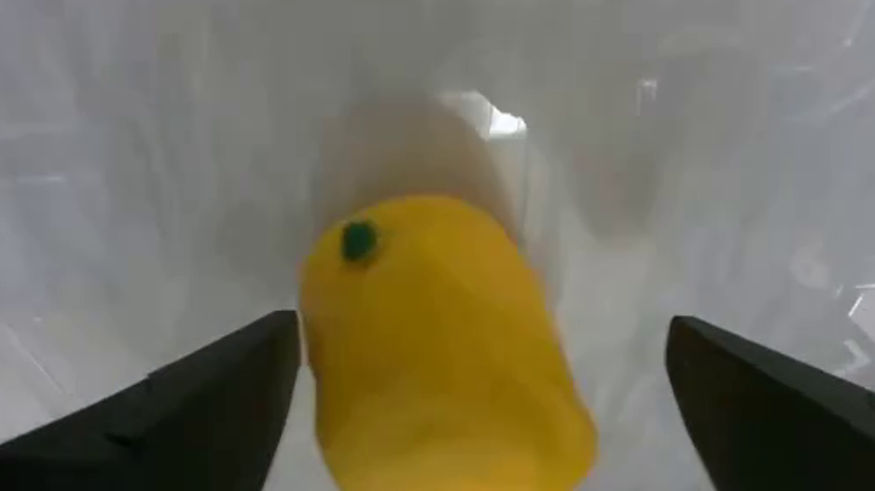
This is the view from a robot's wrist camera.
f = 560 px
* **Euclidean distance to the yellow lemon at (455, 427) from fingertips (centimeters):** 2.3
